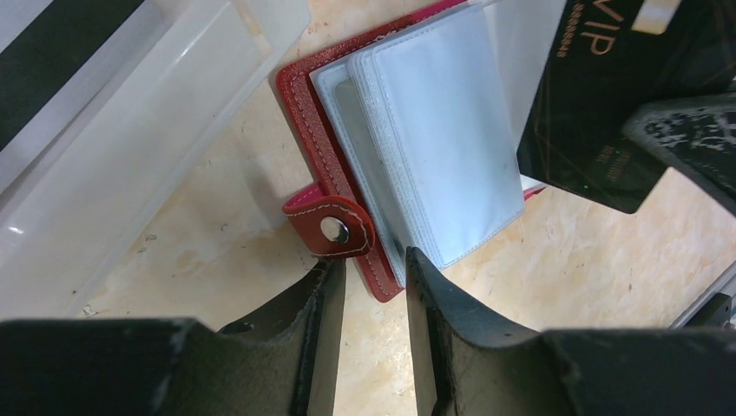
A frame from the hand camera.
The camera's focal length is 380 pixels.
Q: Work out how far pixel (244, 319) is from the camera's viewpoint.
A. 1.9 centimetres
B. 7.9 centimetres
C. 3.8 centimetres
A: B
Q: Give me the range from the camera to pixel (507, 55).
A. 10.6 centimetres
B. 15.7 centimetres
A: B
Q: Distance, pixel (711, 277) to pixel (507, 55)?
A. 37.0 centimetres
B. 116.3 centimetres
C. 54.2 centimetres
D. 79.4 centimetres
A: A
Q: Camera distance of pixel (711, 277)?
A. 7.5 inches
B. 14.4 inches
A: B
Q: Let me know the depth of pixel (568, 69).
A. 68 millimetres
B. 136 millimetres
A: B
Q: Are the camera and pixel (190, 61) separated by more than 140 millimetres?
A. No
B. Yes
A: A
